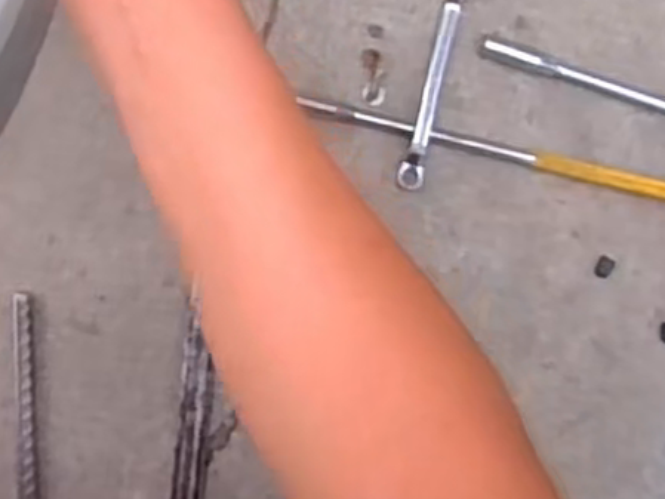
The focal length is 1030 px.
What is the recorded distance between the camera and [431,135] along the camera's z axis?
0.617 m

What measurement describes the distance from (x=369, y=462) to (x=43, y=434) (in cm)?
33.2

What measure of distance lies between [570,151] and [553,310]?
0.101 meters

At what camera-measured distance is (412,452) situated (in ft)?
1.077

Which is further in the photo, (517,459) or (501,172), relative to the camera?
(501,172)

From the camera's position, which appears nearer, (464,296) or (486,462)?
(486,462)

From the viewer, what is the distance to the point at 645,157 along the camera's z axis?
0.654 metres

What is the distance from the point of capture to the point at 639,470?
0.660 meters

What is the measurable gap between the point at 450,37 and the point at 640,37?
0.420 ft

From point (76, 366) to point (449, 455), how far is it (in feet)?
1.117

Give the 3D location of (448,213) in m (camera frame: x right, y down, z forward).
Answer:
(0.072, -0.022, 0.637)

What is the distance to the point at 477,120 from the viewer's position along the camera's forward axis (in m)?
0.635

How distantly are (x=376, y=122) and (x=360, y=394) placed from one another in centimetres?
31.3

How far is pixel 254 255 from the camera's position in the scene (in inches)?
13.57

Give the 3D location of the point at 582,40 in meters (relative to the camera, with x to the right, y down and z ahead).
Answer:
(0.159, -0.133, 0.648)

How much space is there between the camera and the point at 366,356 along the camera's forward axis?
1.103 ft

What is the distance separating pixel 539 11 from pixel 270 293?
370 millimetres

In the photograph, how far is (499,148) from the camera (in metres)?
0.622

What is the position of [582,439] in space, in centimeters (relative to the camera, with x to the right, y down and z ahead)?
(16.1, 12.2, 65.9)

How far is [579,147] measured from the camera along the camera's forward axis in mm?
643

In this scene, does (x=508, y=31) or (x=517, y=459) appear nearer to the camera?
(x=517, y=459)
